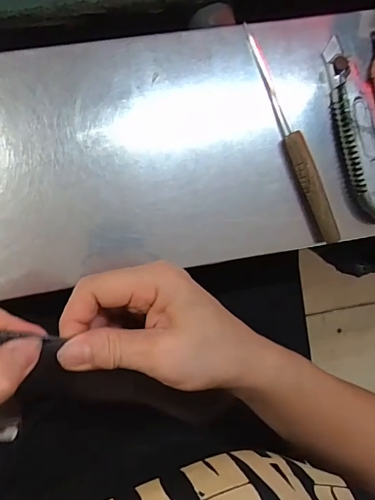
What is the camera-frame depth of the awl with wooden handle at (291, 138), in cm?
35.0
